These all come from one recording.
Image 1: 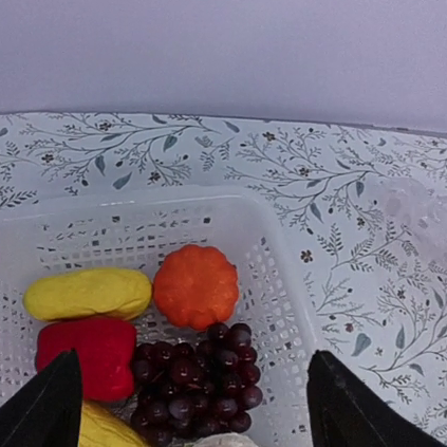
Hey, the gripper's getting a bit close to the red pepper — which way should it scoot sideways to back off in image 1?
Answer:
right
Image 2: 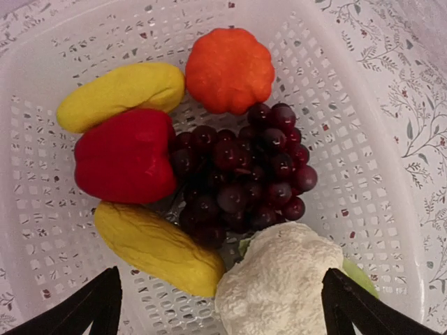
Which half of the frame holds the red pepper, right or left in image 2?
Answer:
left
